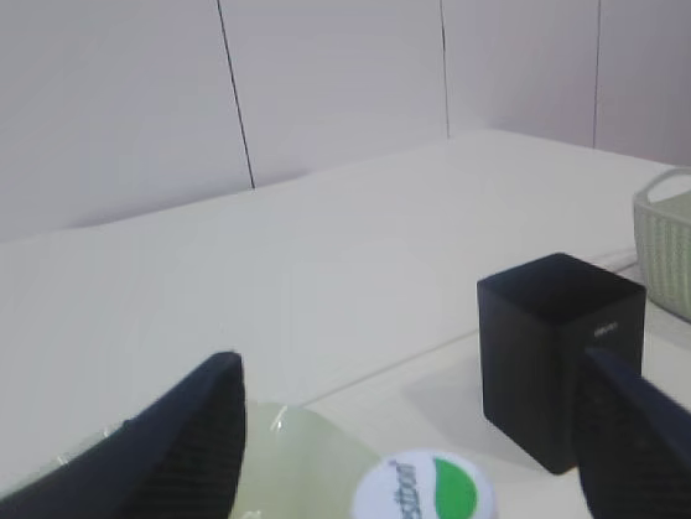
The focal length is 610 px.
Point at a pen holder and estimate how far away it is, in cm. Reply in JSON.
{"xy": [554, 306], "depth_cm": 35.4}
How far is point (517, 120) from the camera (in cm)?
118.8
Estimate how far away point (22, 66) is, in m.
0.80
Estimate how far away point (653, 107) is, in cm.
131.8
